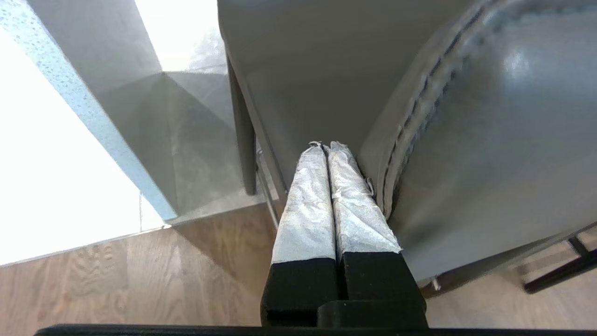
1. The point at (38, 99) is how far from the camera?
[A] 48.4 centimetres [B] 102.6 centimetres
[B]
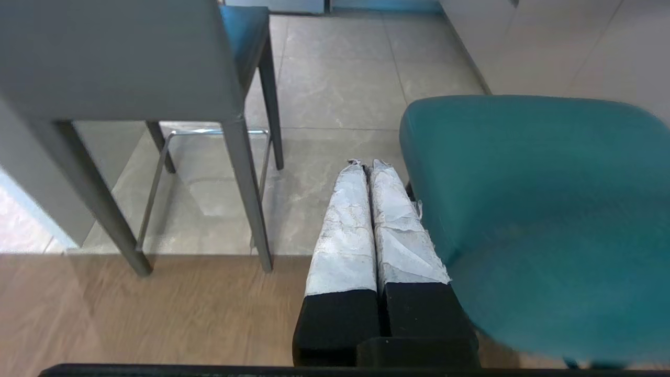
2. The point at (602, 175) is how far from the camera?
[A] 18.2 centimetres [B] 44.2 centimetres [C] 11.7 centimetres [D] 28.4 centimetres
[B]
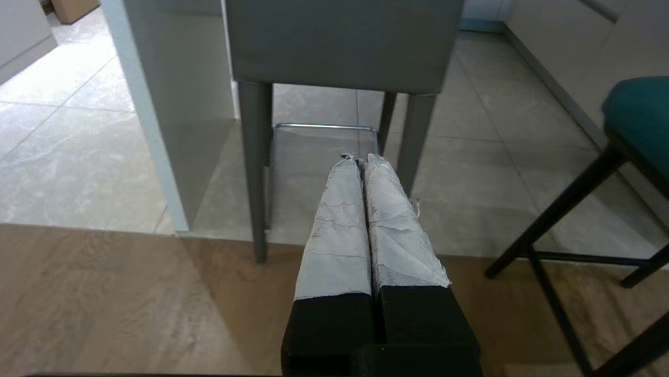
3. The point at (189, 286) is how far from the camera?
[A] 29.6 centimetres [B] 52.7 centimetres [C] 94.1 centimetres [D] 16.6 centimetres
[C]
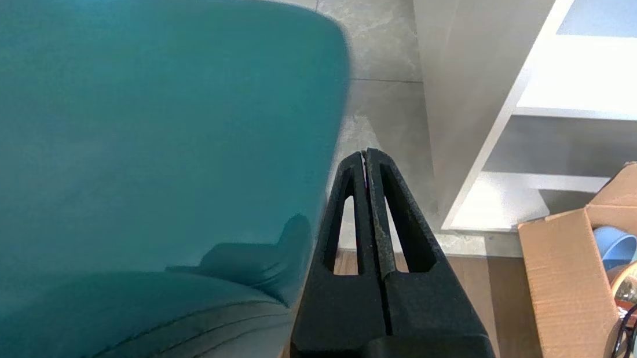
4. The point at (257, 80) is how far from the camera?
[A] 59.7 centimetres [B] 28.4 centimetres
[B]
